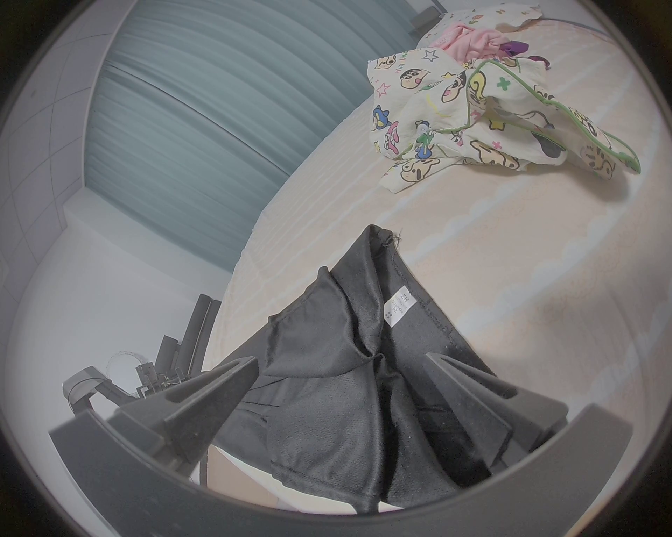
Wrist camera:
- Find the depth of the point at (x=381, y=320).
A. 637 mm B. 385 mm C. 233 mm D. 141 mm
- D
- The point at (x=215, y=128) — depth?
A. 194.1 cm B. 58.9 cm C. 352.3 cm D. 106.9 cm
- D
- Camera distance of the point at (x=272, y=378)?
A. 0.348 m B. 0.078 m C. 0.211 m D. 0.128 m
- C
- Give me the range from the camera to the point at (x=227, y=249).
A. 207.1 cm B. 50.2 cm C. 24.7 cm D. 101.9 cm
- A
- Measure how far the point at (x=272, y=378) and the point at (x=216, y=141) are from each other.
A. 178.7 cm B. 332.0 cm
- A
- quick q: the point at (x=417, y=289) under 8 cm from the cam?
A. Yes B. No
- B
